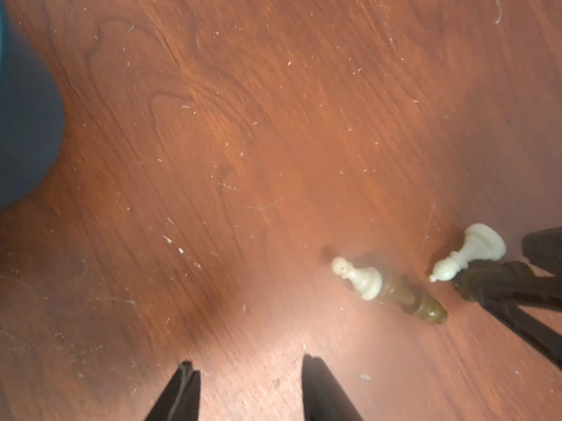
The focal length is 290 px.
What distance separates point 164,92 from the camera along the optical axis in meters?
0.148

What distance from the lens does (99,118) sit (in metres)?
0.141

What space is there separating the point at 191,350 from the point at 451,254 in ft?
0.483

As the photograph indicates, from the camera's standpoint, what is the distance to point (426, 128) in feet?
0.575

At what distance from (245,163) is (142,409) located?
0.125 metres

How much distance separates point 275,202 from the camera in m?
0.157

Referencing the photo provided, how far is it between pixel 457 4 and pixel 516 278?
151 mm

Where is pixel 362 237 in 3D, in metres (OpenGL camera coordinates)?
(0.043, -0.013, -0.165)

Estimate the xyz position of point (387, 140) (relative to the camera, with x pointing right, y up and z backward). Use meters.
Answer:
(0.059, 0.037, -0.170)

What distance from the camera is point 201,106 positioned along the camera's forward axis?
0.496ft

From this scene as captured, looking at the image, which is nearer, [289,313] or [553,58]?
[289,313]

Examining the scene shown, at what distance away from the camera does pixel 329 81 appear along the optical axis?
16.6 cm

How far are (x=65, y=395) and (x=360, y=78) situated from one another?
21.7cm

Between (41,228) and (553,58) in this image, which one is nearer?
(41,228)

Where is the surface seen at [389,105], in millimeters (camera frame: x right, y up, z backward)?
(61, 57, -172)

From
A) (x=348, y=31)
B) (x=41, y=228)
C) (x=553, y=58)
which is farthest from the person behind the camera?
(x=553, y=58)

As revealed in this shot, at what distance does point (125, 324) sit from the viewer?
0.458 feet

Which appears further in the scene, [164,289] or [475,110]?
[475,110]

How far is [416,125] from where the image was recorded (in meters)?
0.174

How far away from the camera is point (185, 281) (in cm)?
14.6

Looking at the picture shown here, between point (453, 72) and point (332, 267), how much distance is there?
131 mm

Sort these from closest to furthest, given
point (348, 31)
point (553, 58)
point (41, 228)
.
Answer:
1. point (41, 228)
2. point (348, 31)
3. point (553, 58)

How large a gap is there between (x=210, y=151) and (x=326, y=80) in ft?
0.248
